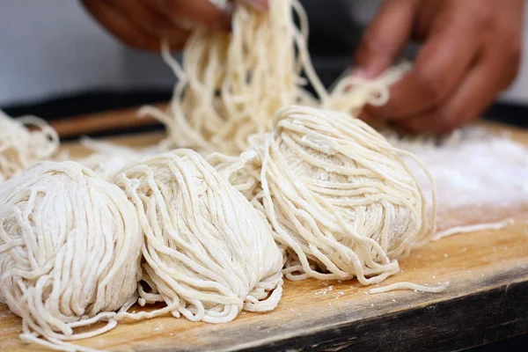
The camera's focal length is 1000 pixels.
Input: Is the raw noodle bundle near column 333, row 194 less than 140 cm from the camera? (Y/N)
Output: Y
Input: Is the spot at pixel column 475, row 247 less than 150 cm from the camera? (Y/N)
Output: Y
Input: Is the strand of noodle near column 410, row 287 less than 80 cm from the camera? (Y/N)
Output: Y
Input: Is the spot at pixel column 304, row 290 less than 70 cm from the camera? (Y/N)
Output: Y
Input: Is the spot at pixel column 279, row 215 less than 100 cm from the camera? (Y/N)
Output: Y
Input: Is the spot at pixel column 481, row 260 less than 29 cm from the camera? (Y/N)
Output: N
